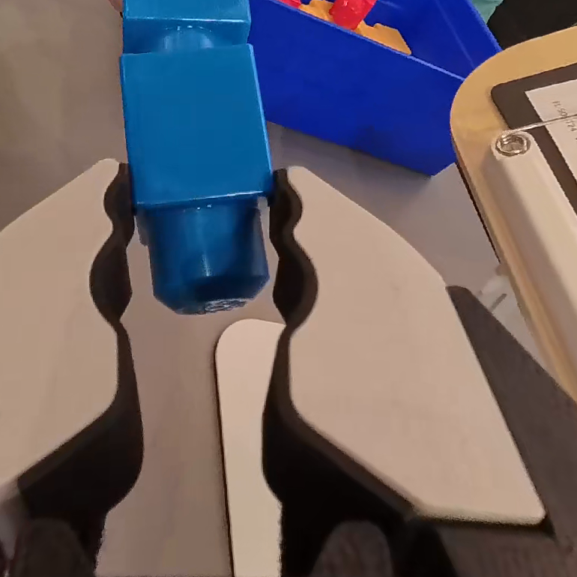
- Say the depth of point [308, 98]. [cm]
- 45.3 centimetres
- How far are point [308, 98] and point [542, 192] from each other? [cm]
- 27.2 centimetres
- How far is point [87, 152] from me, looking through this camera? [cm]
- 35.2 centimetres
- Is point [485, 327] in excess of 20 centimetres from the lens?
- No
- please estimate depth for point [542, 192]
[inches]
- 8.5 inches
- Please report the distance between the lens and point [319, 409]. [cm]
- 7.8 centimetres
